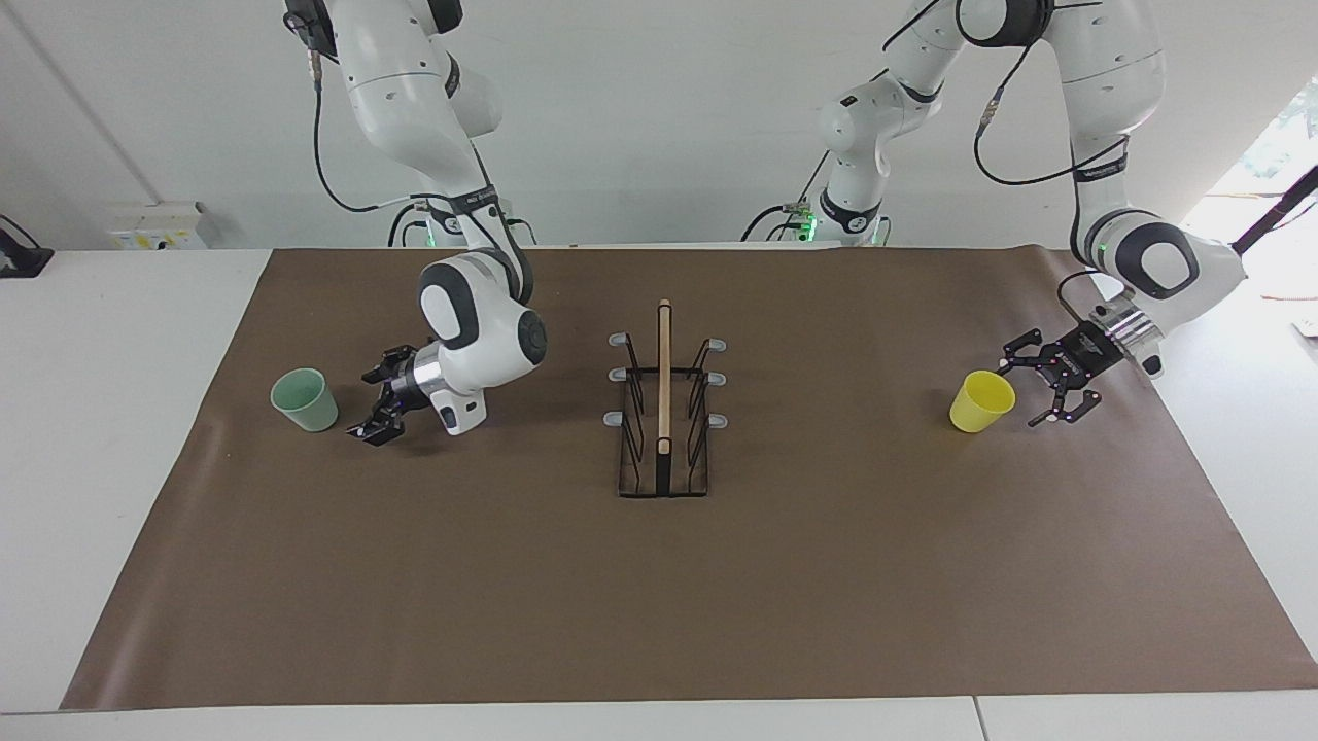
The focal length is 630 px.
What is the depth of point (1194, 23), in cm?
155.0
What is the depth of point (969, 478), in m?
0.966
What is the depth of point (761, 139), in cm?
176.9
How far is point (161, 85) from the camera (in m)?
1.558
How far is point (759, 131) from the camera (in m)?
1.753
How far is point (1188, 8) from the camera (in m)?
1.528
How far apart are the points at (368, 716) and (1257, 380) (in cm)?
149.5
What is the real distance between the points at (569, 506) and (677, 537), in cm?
16.4
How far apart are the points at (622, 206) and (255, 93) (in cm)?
98.9
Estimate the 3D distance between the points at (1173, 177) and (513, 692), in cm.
232.1
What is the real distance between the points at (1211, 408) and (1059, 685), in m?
0.599
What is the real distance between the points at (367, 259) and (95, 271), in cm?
49.2
